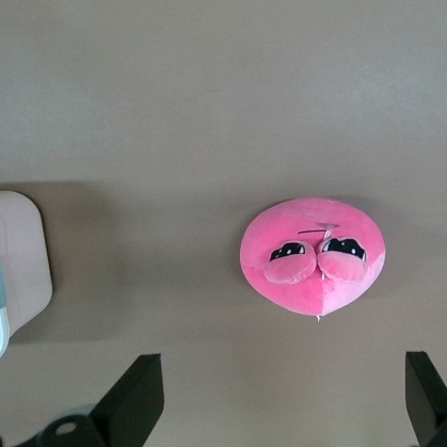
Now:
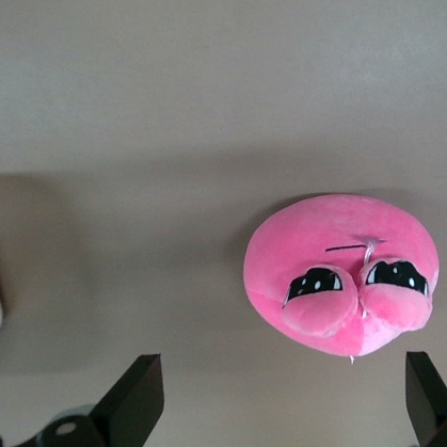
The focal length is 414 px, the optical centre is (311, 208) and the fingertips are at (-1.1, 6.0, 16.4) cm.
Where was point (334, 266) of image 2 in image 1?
[302, 241]
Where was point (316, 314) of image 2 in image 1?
[286, 268]
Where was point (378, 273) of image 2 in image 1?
[330, 245]
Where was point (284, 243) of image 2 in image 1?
[269, 230]
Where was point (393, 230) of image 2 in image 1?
[347, 221]
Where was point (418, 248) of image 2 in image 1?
[366, 234]
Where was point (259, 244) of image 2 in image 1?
[252, 231]
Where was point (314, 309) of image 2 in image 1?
[284, 265]
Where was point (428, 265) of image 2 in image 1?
[374, 247]
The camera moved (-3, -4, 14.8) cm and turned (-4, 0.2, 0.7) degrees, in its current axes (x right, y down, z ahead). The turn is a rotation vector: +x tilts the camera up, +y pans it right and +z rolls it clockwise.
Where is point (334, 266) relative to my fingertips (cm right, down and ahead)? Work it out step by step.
Match in image 1: (302, 241)
Lens distortion: small
Without the rotation = (302, 241) rotated by (4, -0.2, -0.7) degrees = (301, 212)
Disparity in y = 212 - 266 = -54 px
Pixels from centre = 212 - 208 = 4 px
Depth = (focal length · move down - pixels from centre · move ahead) / disparity = (414 · (-4) - 4 · 14.8) / (-54) = (-1656 - 59.2) / (-54) = -1715.2 / (-54) = 31.8 cm
Right of the camera = (x - centre x) · depth / focal length = (334 - 311) · 31.8 / 414 = 1.8 cm
Down from the camera = (y - centre y) · depth / focal length = (266 - 208) · 31.8 / 414 = 4.5 cm
From the fingertips = (right, down, depth) - fingertips = (1.8, 4.5, 31.8) - (-1.1, 6.0, 16.4) = (2.9, -1.5, 15.4) cm
Is that point where the fingertips would close? no
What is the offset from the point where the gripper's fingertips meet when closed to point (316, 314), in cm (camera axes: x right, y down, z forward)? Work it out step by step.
Match in image 1: (286, 268)
Lens distortion: small
Without the rotation = (286, 268) rotated by (4, -0.2, -0.7) degrees = (285, 239)
Disparity in y = 239 - 314 = -75 px
Pixels from centre = 239 - 208 = 31 px
Depth = (focal length · move down - pixels from centre · move ahead) / disparity = (414 · (-4) - 31 · 14.8) / (-75) = (-1656 - 458.8) / (-75) = -2114.8 / (-75) = 28.2 cm
Right of the camera = (x - centre x) · depth / focal length = (316 - 311) · 28.2 / 414 = 0.3 cm
Down from the camera = (y - centre y) · depth / focal length = (314 - 208) · 28.2 / 414 = 7.2 cm
From the fingertips = (right, down, depth) - fingertips = (0.3, 7.2, 28.2) - (-1.1, 6.0, 16.4) = (1.4, 1.2, 11.8) cm
Is that point where the fingertips would close? no
